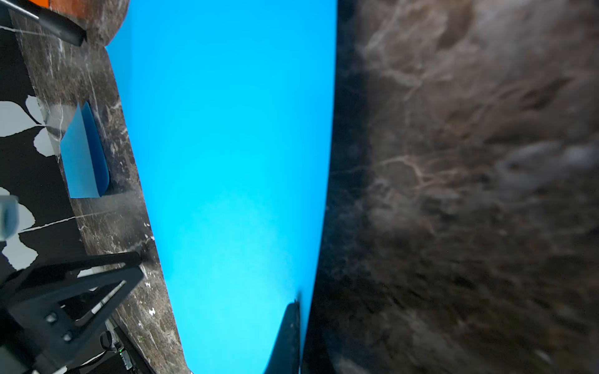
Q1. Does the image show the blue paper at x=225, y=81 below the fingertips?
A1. no

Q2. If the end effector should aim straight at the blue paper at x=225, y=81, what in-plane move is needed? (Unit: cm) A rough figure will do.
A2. 3 centimeters to the left and 9 centimeters up

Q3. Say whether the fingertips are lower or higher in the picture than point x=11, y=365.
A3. higher

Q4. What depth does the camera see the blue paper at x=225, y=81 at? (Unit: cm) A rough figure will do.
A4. 9 centimeters

